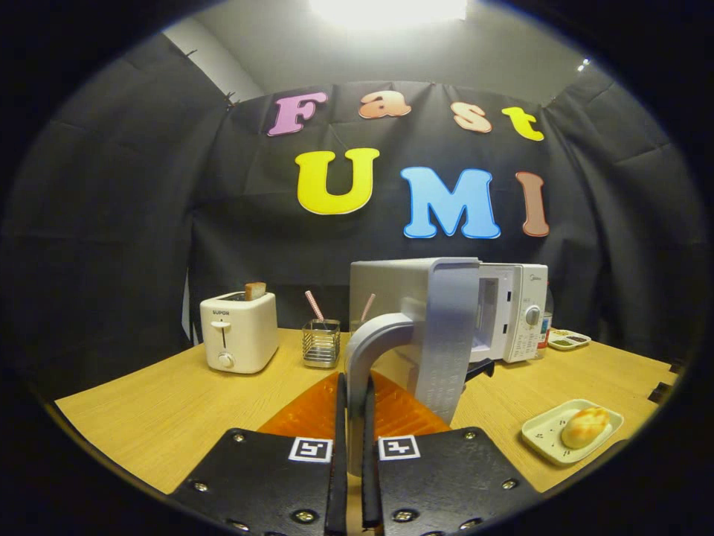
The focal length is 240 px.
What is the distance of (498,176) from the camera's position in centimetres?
73.9

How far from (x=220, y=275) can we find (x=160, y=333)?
13.91 inches

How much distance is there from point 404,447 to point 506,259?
84.3 cm

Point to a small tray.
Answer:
[568, 339]

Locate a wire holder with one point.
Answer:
[321, 344]

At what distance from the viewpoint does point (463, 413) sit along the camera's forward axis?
27.3cm

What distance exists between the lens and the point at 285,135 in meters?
0.848

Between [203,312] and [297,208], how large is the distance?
53.8 centimetres

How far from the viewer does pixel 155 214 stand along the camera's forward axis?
2.024 feet

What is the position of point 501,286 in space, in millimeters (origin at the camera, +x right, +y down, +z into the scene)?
(282, 38, 415)

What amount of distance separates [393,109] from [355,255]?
750 millimetres

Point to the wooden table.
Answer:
(169, 417)

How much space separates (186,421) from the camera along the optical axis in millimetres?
215

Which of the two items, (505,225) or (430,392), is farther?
(505,225)

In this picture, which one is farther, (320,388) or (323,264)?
(323,264)

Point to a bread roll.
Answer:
[584, 426]

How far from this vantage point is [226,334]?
1.288ft

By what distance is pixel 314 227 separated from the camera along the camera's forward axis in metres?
0.801

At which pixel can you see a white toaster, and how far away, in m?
[239, 331], 0.399 m

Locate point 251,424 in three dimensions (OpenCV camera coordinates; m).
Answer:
(-0.147, 0.249, 0.248)

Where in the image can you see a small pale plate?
[541, 435]

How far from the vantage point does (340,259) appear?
31.23 inches

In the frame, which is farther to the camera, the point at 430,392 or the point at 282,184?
the point at 282,184
